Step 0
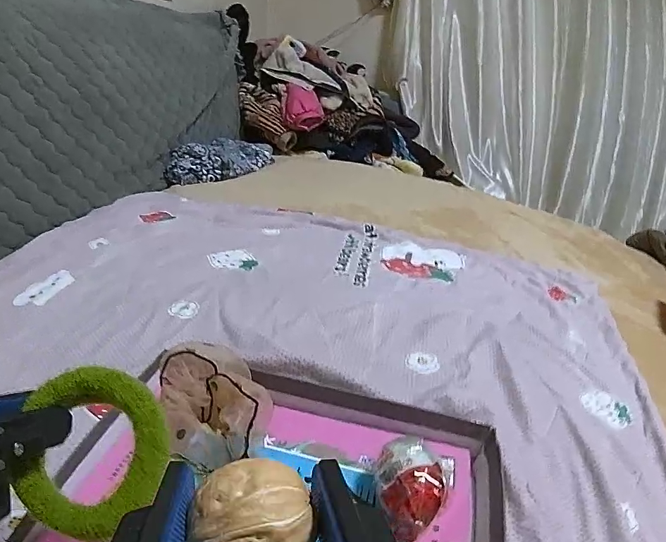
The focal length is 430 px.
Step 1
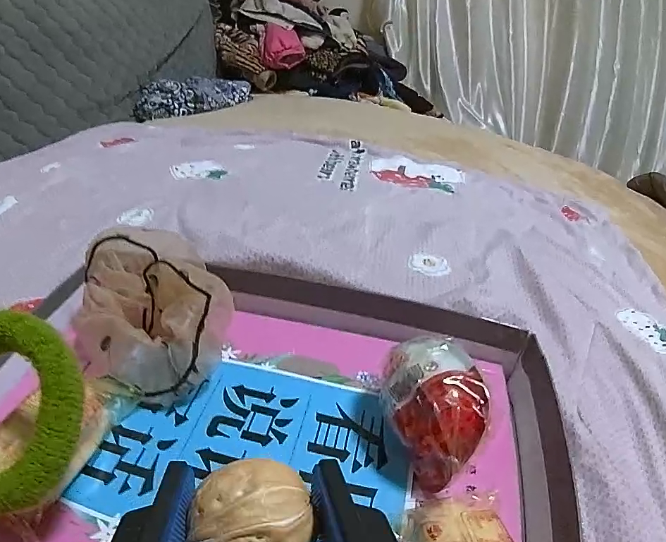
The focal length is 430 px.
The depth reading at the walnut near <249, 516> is 3.3 inches.
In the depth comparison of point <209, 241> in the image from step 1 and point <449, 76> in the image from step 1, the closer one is point <209, 241> in the image from step 1.
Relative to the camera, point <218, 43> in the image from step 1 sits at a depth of 57.4 inches.
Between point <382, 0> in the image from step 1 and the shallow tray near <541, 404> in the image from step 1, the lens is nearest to the shallow tray near <541, 404> in the image from step 1.
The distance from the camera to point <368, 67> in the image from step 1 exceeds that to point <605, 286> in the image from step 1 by 48.2 inches.
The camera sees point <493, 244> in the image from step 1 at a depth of 16.2 inches.
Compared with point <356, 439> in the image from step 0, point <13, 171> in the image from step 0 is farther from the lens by 12.1 inches.
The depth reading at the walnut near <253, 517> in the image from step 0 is 3.3 inches.
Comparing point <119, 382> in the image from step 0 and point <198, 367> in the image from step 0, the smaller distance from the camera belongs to point <119, 382> in the image from step 0.
